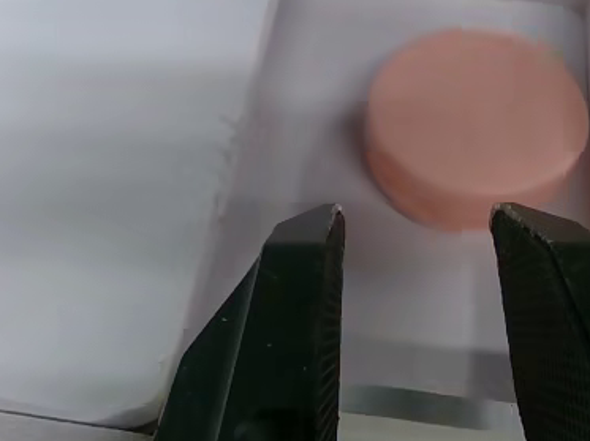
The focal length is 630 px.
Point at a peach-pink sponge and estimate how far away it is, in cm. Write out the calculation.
Pixel: (476, 128)
Opposite edges: (364, 122), (585, 142)
Size in the image = √((585 − 364)² + (142 − 122)²) = 222 px
Real size ≈ 5.2 cm
Depth = focal length × real size ÷ size in the image = 630 × 5.2 ÷ 222 = 14.8 cm
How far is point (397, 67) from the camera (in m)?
0.16
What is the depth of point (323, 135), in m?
0.17
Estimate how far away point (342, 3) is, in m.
0.20
